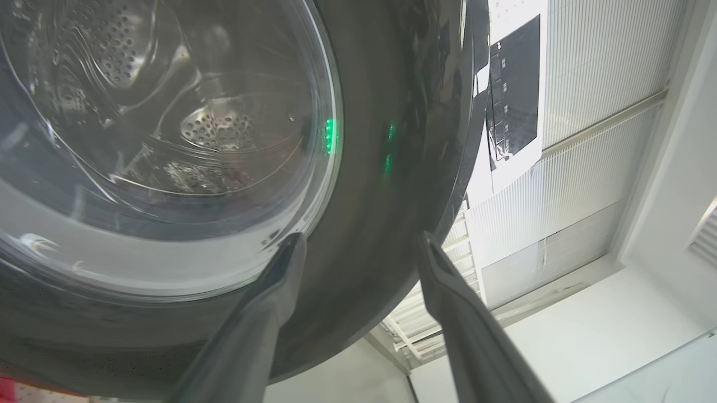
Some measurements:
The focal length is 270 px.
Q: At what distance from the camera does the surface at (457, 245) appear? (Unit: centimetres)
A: 180.5 cm
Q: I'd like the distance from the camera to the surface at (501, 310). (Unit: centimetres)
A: 265.6 cm
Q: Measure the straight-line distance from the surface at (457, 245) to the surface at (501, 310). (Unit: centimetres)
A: 135.3 cm
